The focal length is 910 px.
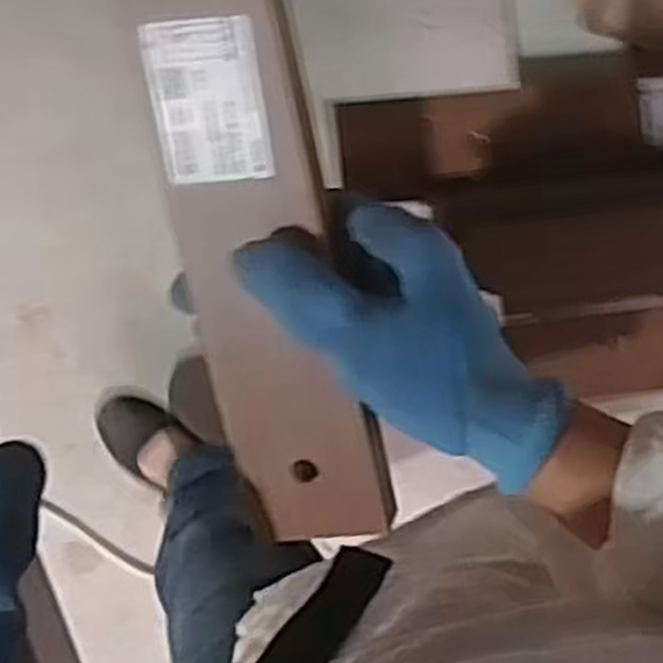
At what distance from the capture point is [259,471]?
0.405m

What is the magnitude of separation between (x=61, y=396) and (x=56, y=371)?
37 mm

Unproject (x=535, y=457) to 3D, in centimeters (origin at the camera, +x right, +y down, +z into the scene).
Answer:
(8.0, 4.8, 35.4)

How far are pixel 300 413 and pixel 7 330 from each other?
3.942 feet

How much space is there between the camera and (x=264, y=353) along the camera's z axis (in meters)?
0.384

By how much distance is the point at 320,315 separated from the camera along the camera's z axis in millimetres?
338

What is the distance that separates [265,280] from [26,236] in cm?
124.8

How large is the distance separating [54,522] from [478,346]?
1.255m

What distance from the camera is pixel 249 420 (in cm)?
39.9

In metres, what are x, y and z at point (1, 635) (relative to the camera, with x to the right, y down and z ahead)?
(-0.109, 0.102, 0.364)

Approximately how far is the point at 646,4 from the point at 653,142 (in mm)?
112

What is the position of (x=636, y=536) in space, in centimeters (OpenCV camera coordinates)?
(11.8, 7.8, 34.6)

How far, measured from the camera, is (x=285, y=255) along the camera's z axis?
35.2 cm

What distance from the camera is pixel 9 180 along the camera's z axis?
1505mm

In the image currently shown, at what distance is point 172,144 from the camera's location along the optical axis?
0.357 m

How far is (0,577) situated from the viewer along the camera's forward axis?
0.365m

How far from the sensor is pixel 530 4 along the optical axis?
0.569 metres
